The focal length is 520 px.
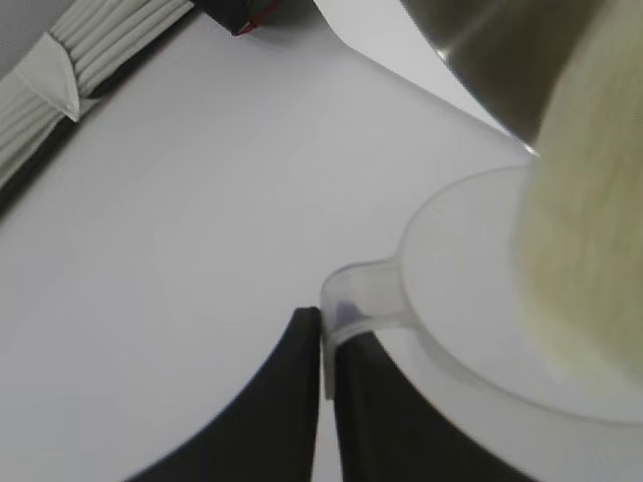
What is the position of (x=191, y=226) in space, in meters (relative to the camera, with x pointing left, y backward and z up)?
(0.142, -0.567, 0.004)

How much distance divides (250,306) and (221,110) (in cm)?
27.5

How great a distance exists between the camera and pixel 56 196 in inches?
27.65

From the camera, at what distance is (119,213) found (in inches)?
24.80

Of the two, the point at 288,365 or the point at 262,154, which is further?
the point at 262,154

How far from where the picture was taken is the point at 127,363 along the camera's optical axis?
507 millimetres

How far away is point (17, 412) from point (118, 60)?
501 millimetres

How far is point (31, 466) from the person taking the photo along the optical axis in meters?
0.49

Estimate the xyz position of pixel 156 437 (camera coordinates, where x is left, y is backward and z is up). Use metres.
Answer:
(0.140, -0.450, -0.171)

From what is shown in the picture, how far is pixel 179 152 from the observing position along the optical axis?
64.0 centimetres

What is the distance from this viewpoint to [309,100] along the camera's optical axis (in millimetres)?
588

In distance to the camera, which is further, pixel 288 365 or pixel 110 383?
pixel 110 383

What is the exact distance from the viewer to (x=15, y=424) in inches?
20.70

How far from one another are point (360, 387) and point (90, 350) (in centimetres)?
51.2

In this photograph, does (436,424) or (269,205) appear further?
(269,205)

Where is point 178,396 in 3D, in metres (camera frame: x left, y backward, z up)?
(0.126, -0.462, -0.142)

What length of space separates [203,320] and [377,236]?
0.18 metres

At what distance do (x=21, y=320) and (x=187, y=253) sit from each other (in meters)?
0.22

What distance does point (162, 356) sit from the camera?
49.3 cm

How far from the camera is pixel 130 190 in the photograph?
0.64m

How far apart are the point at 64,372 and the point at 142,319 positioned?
0.09 m
